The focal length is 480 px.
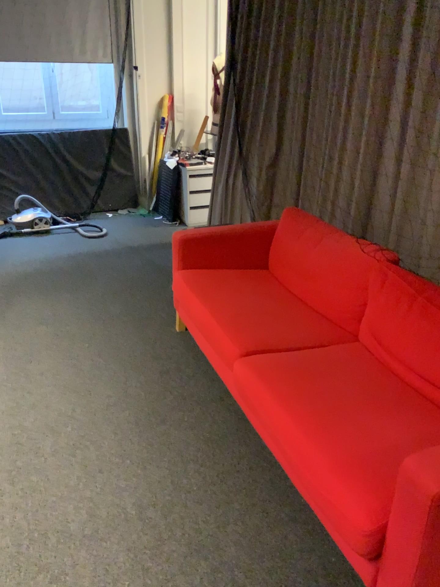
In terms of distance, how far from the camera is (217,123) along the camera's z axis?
4.08 meters

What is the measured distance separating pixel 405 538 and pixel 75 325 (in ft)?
7.66

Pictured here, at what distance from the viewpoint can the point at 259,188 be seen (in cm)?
365

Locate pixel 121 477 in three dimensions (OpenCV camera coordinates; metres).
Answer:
(-0.39, 0.75, 1.91)

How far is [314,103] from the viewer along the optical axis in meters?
3.11

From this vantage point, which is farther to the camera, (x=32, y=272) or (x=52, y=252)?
(x=52, y=252)

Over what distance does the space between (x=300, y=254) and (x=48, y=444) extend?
5.08ft

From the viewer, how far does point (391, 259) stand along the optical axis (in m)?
2.20

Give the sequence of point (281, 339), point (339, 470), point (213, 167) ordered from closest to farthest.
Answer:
point (339, 470) < point (281, 339) < point (213, 167)

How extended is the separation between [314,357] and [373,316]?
1.13 feet

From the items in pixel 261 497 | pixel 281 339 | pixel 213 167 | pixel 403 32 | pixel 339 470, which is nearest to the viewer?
pixel 339 470

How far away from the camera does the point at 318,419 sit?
161cm

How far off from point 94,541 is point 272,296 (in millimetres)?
1413

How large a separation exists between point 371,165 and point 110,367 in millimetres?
1831

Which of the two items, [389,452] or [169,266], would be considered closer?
[389,452]

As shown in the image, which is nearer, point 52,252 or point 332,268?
point 332,268

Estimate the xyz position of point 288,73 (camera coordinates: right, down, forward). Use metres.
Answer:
(0.47, -1.45, 3.28)

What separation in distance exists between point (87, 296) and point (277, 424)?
2181mm

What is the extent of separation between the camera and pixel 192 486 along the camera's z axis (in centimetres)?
188

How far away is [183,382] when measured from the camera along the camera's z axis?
8.21 feet

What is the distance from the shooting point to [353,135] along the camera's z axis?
2818 mm

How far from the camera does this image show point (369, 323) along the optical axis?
2.15 m

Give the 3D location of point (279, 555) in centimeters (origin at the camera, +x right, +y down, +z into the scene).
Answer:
(20, 89, 162)
